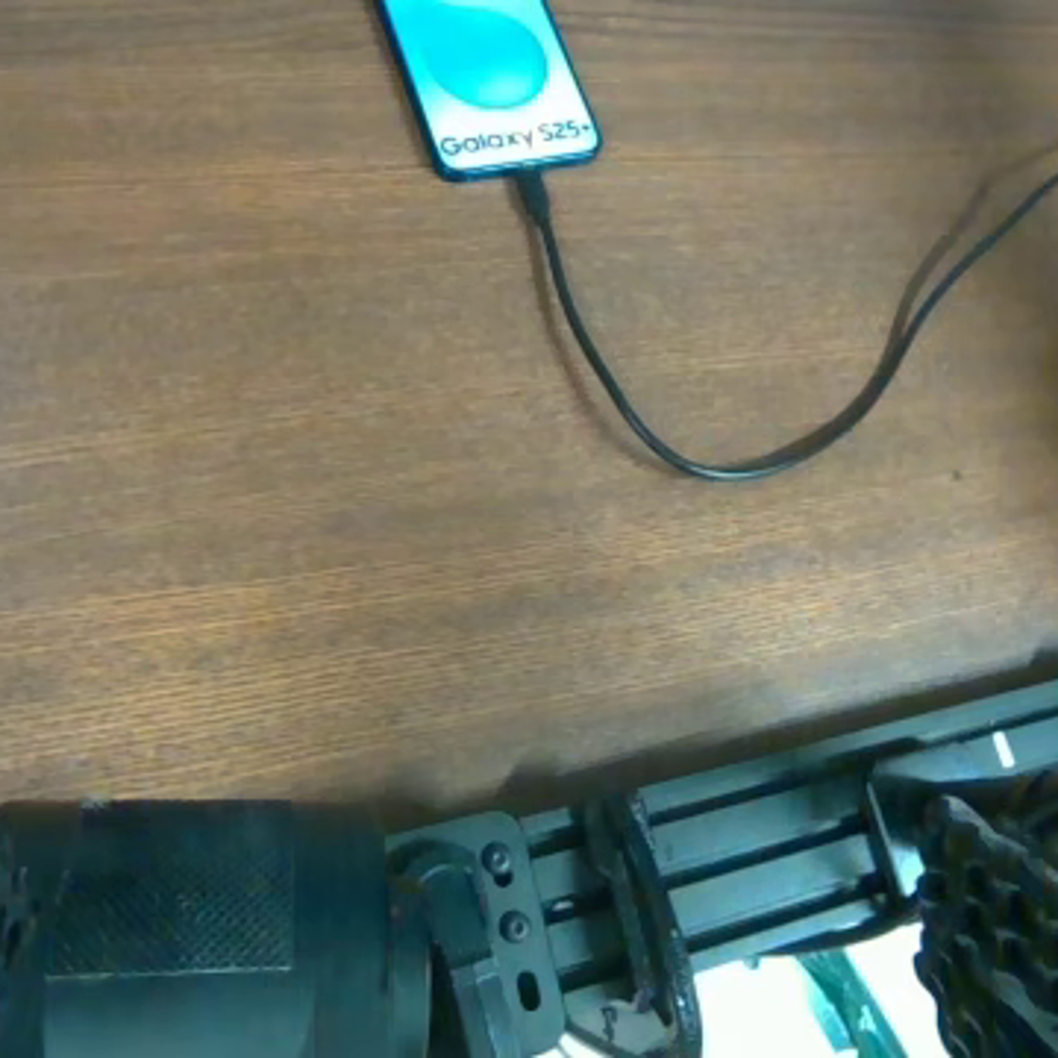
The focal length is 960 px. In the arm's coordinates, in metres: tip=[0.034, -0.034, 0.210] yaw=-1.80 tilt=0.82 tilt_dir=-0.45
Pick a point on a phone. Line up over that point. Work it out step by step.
Phone: at (501, 107)
Spot straight below the gripper: (313, 864)
Gap right in the image ≈ 0.059 m
Gap up in the image ≈ 0.303 m
Image right, in the arm's axes = (cos(yaw), sin(yaw)) = (cos(-1.80), sin(-1.80)) = (-0.227, -0.974)
Image up, in the arm's axes = (-sin(yaw), cos(yaw)) = (0.974, -0.227)
Move = gap right × image right + gap up × image up = 0.059 × (-0.227, -0.974) + 0.303 × (0.974, -0.227) = (0.282, -0.126) m
New position = tip + move = (0.034, -0.034) + (0.282, -0.126) = (0.316, -0.160) m
Distance to move = √(0.282² + (-0.126)²) = 0.309 m
Lined up to begin with (within 0.02 m)? 0.309 ≥ 0.02, so no
